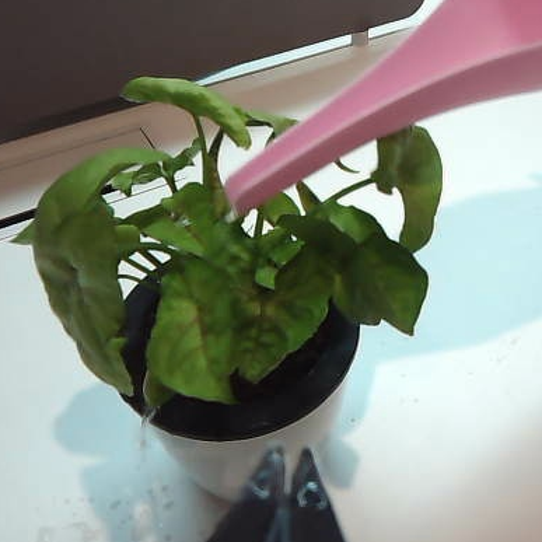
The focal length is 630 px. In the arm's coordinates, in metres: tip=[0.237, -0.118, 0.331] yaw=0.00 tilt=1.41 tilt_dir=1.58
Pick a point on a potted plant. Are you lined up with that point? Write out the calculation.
Potted plant: at (227, 345)
Where the gripper would land if lowered vertically: below the picture
Gap right in the picture: about -0.044 m
Gap up in the picture: about 0.108 m
Picture right, in the arm's axes = (cos(yaw), sin(yaw)) = (cos(0.00), sin(0.00)) = (1.000, 0.000)
Picture up, in the arm's axes = (-sin(yaw), cos(yaw)) = (0.000, 1.000)
Move = gap right * picture right + gap up * picture up = -0.044 * (1.000, 0.000) + 0.108 * (0.000, 1.000) = (-0.044, 0.108) m
Target = tip + move = (0.237, -0.118) + (-0.044, 0.108) = (0.193, -0.010) m
Distance to move = sqrt((-0.044)^2 + 0.108^2) = 0.117 m
Lined up (within 0.02 m)? 0.117 >= 0.02, so no
